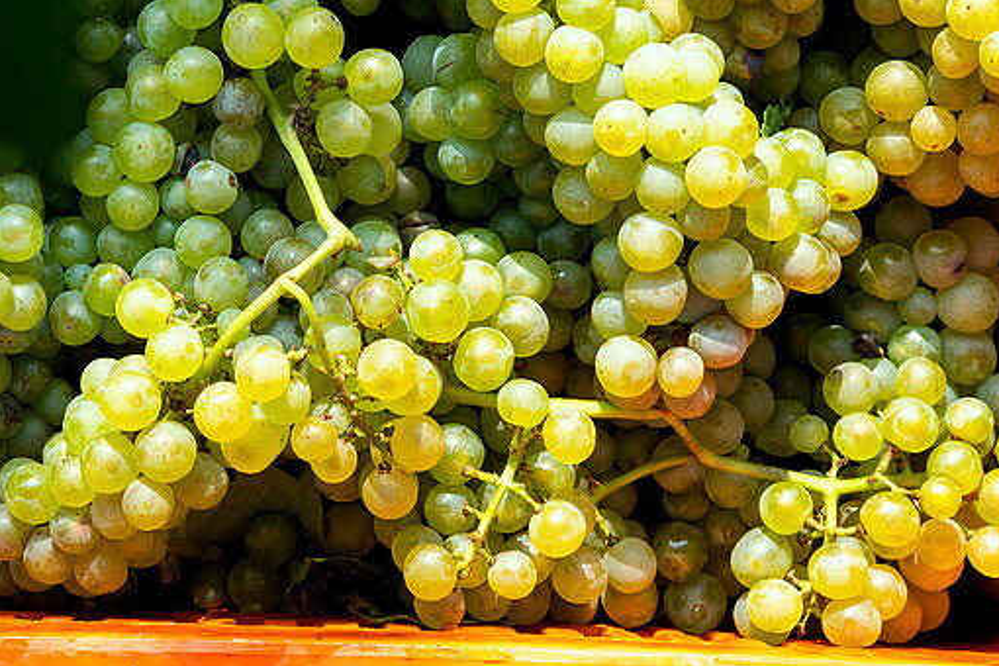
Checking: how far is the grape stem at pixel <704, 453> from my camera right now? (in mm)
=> ~646mm
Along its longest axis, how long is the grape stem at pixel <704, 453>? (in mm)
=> ~110mm
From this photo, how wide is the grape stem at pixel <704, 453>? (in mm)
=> ~4mm
